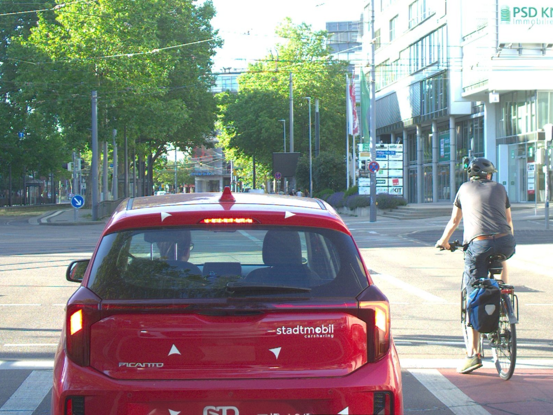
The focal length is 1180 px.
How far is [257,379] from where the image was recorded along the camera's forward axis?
5087mm

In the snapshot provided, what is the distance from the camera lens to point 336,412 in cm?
511

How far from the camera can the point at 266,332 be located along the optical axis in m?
5.12

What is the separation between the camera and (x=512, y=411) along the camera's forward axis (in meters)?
8.27

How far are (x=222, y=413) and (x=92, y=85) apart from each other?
192 feet

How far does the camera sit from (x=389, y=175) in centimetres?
6867

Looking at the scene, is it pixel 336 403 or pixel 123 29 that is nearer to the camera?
pixel 336 403

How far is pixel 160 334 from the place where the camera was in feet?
16.8

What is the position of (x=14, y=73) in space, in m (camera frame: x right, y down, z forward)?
(-17.61, -8.93, 79.83)

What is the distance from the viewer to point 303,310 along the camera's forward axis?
5199mm

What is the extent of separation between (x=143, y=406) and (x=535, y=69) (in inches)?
2506

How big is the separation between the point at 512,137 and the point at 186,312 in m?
71.9

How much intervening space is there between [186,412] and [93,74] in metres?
61.5

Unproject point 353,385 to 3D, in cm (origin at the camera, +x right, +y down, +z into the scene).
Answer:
(33, 77, 517)

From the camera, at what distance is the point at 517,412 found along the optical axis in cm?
826

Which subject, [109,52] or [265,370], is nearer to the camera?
[265,370]

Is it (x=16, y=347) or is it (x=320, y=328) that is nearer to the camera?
(x=320, y=328)

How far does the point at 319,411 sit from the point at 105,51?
57.8m

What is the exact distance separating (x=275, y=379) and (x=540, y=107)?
6478 cm

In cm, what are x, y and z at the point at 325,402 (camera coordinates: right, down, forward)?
(21, 83, 508)

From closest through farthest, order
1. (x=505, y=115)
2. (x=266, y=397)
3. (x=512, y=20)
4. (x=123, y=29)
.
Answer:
1. (x=266, y=397)
2. (x=123, y=29)
3. (x=512, y=20)
4. (x=505, y=115)

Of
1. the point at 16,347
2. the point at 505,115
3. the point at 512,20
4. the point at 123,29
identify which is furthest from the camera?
the point at 505,115

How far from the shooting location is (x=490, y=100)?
75392 mm
